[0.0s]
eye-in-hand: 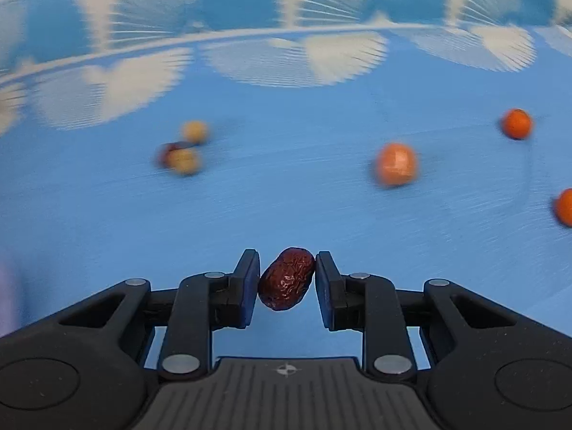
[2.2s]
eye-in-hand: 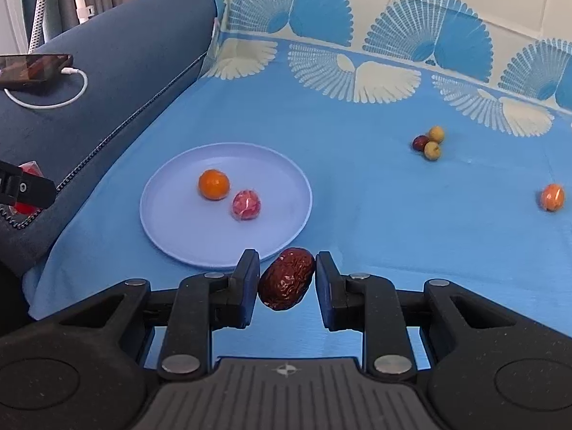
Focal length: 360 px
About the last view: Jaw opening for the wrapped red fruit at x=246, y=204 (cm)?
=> The true width of the wrapped red fruit at x=246, y=204 is 3.4 cm.
